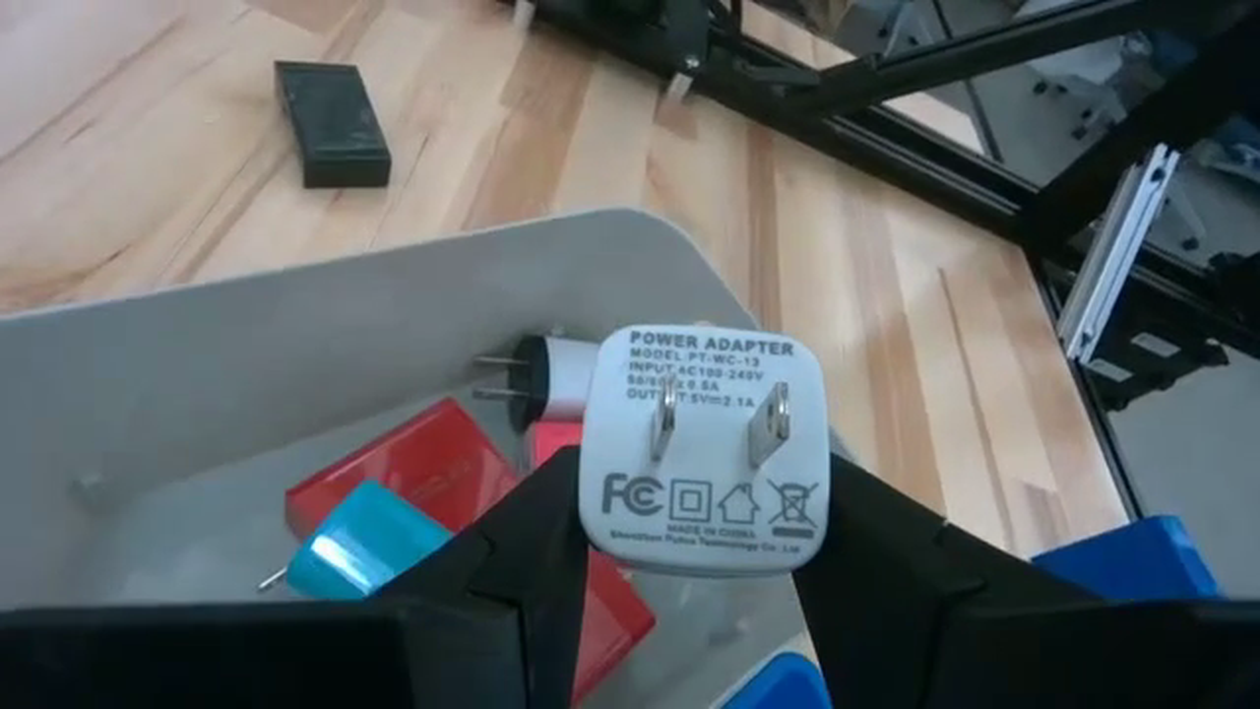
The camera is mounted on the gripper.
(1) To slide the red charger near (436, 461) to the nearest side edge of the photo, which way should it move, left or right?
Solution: left
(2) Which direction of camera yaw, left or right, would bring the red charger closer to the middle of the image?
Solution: left
